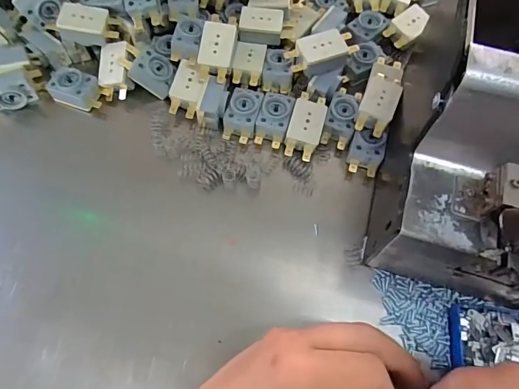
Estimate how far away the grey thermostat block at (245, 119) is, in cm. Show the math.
Edge pixels: (253, 90), (240, 142)
Actual size ≈ 4.5 cm
Size in pixels = sqrt((253 - 240)^2 + (142 - 90)^2) = 54 px
Focal length ≈ 390 px
Depth = focal length * actual size / size in pixels = 390 * 4.5 / 54 = 32.5 cm
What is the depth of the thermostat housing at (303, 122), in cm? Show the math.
Edge pixels: (321, 97), (303, 160)
Actual size ≈ 5.5 cm
Size in pixels = sqrt((321 - 303)^2 + (160 - 97)^2) = 66 px
Depth = focal length * actual size / size in pixels = 390 * 5.5 / 66 = 32.5 cm
